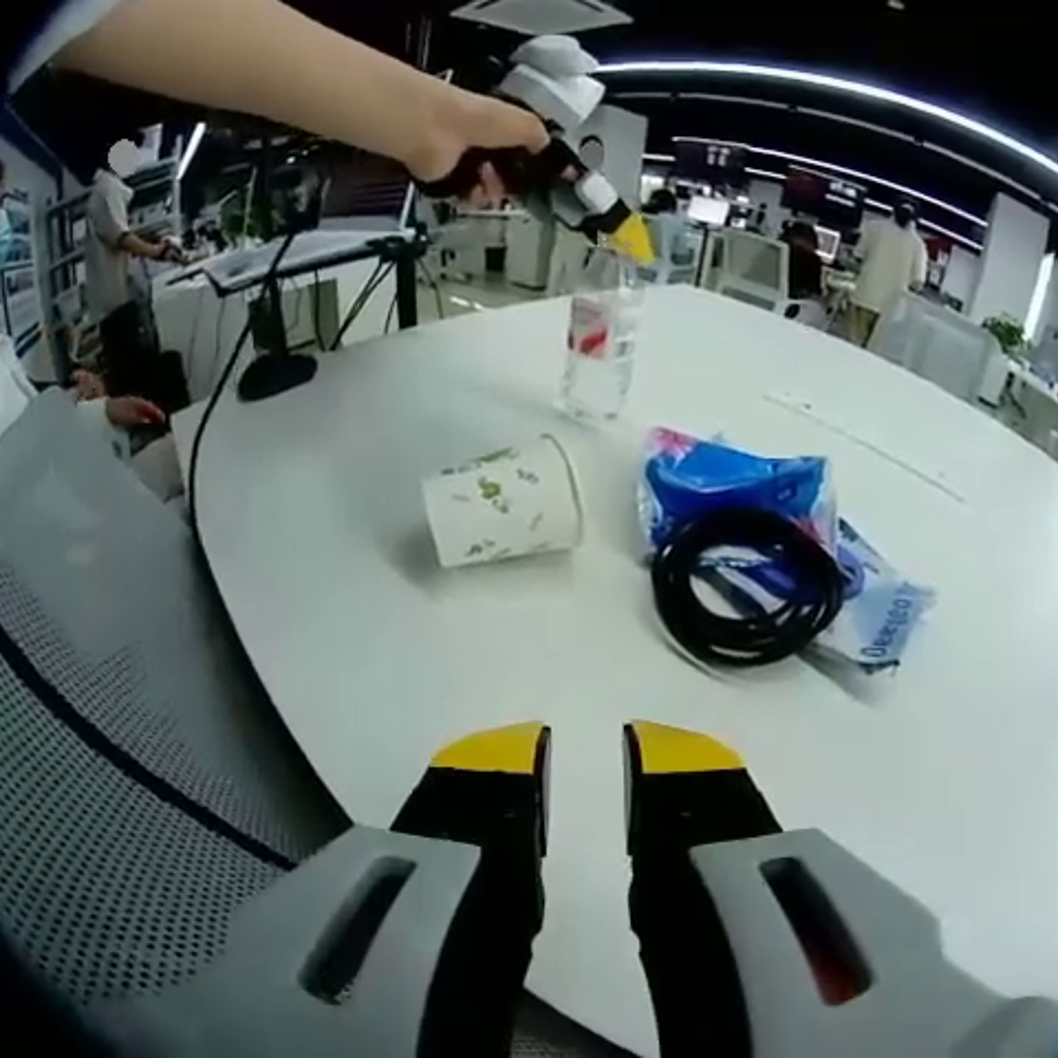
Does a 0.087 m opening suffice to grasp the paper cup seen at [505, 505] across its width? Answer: Yes.
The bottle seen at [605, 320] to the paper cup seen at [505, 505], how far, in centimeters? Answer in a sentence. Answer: Measured in 3D, the distance from the bottle seen at [605, 320] to the paper cup seen at [505, 505] is 19.5 cm.
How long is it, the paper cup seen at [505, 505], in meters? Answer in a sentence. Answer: Lengthwise, the paper cup seen at [505, 505] comes in at around 0.081 m.
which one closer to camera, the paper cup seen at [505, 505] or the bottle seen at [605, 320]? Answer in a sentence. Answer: Between the paper cup seen at [505, 505] and the bottle seen at [605, 320], the one that comes first in depth is the paper cup.
